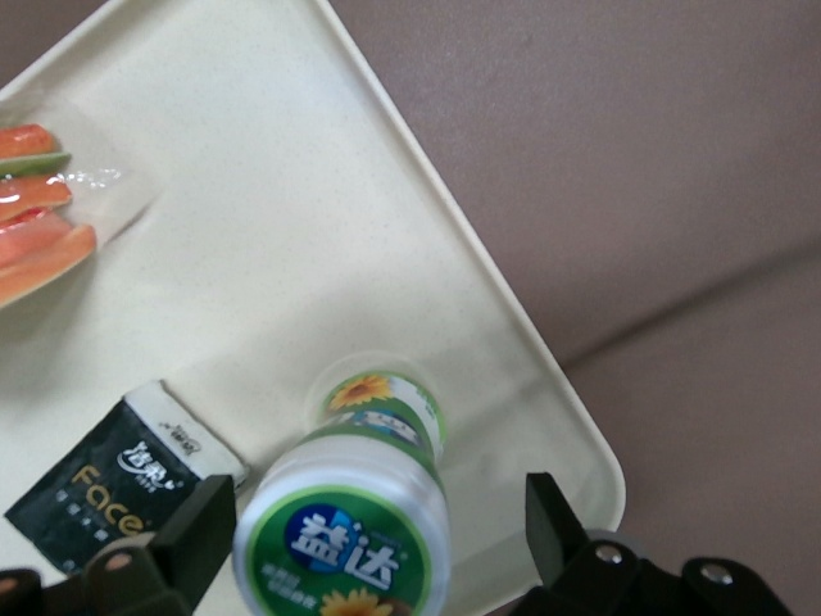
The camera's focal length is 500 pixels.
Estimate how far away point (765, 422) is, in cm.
19.1
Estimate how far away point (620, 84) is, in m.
0.173
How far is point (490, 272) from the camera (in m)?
0.182
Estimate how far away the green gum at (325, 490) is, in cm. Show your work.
Actual size ~ 4.5 cm
Opposite edges: (257, 490), (443, 490)
Size in the image = 443 - 257 = 186 px
Depth = focal length * actual size / size in the image = 500 * 4.5 / 186 = 12.1 cm
